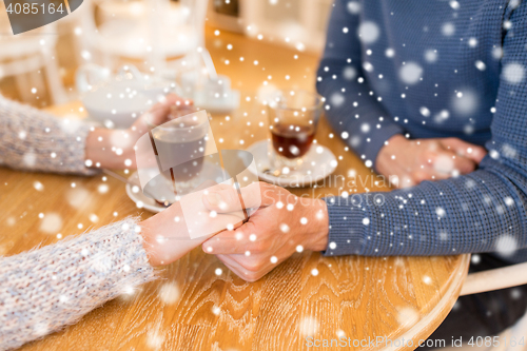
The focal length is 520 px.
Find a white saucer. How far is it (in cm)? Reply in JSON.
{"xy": [151, 202], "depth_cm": 69.1}
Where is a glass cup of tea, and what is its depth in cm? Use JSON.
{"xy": [181, 147], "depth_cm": 68.0}
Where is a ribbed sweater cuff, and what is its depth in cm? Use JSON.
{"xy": [344, 228], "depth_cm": 64.6}
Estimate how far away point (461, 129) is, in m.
0.83
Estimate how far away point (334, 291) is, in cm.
58.6
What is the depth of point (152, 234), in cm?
59.8
